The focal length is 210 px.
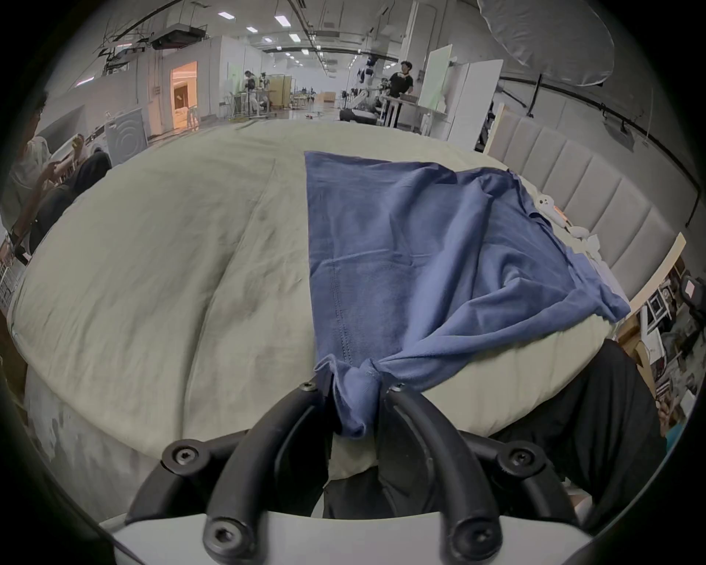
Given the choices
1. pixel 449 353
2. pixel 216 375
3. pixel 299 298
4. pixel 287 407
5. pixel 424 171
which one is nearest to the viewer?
pixel 287 407

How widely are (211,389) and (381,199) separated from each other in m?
0.256

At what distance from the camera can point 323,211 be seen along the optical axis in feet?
0.690

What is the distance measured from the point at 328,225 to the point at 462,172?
1.218 ft

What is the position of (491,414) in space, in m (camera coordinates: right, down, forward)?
(0.093, 0.088, 0.103)

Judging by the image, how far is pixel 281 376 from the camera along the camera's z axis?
0.105 meters

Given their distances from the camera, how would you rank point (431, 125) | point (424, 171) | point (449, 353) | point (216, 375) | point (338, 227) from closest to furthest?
point (216, 375) < point (449, 353) < point (338, 227) < point (424, 171) < point (431, 125)

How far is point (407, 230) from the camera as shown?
209mm

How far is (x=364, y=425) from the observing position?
0.082 m

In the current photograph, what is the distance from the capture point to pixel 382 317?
14.0cm

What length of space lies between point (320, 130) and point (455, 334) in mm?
687

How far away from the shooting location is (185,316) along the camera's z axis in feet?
0.373

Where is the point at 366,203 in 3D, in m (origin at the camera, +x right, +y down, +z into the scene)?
(0.015, -0.094, 0.234)

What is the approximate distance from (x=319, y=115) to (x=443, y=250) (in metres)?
5.190

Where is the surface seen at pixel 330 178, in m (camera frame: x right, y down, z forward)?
(-0.031, -0.146, 0.268)

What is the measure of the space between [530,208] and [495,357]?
439 millimetres

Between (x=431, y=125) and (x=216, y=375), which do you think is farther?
(x=431, y=125)

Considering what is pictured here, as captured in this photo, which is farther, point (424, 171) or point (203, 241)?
point (424, 171)

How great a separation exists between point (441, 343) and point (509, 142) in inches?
50.77

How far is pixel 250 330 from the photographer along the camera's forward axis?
0.120 meters

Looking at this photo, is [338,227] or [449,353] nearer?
[449,353]

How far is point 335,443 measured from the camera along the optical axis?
0.089 metres

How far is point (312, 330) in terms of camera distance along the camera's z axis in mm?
127
